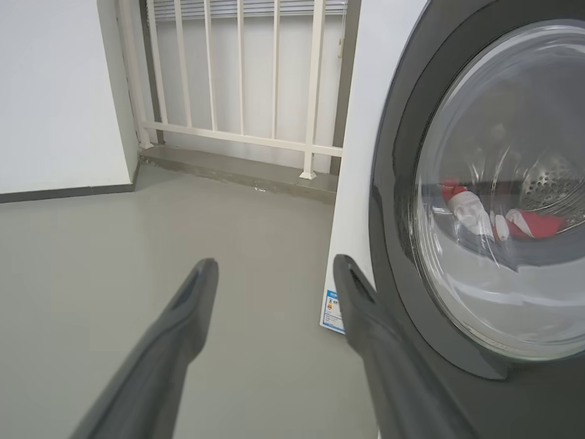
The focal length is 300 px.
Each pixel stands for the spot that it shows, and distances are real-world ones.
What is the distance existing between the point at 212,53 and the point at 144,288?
3.079 ft

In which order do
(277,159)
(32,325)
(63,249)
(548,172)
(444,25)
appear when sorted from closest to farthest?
(444,25) → (548,172) → (32,325) → (63,249) → (277,159)

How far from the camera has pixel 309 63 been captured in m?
1.050

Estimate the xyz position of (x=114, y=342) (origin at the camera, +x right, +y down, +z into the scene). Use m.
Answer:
(-0.358, 0.249, 0.590)

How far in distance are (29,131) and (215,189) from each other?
689 mm

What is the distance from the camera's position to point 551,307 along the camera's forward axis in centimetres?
47.4

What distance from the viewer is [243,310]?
2.334ft

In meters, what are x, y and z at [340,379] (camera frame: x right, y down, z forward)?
(0.092, 0.309, 0.587)

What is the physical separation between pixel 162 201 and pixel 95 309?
0.552 m

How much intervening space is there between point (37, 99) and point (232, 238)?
0.836 m

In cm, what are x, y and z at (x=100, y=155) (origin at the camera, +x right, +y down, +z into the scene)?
(-74.5, -24.7, 112.1)

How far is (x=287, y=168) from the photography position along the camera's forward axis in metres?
1.361

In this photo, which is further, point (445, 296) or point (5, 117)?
point (5, 117)

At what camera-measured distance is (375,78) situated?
41.0 centimetres

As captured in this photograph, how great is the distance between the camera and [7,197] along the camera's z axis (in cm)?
105.4

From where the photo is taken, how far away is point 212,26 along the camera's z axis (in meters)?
1.111

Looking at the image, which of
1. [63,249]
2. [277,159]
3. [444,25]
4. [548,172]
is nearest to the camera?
[444,25]

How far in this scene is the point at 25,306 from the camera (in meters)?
0.639

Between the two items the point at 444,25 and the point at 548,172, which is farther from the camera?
the point at 548,172

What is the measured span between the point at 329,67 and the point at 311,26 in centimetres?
14.5

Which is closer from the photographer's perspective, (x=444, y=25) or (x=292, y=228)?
(x=444, y=25)

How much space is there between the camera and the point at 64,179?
1.110 meters

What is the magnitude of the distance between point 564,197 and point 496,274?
0.153 metres
